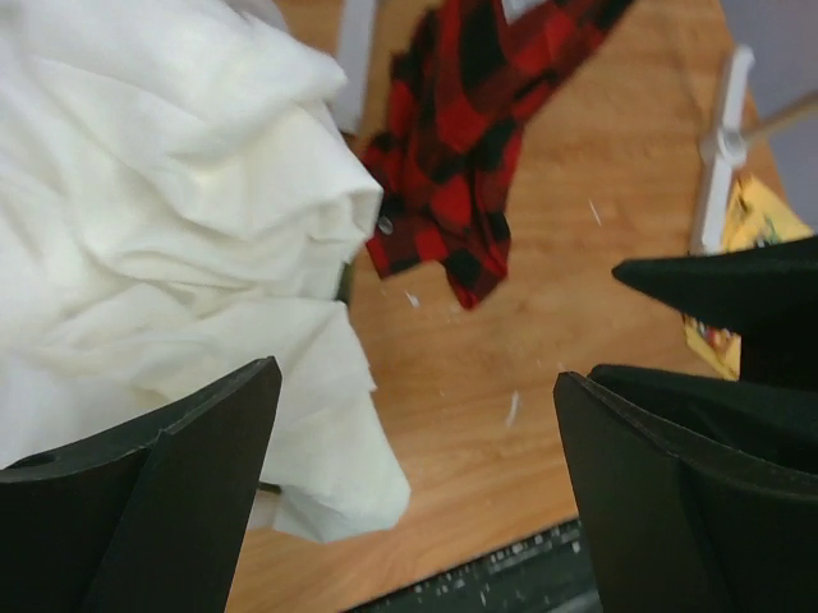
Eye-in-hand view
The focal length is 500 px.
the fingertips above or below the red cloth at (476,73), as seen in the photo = below
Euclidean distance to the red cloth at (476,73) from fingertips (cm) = 22.1
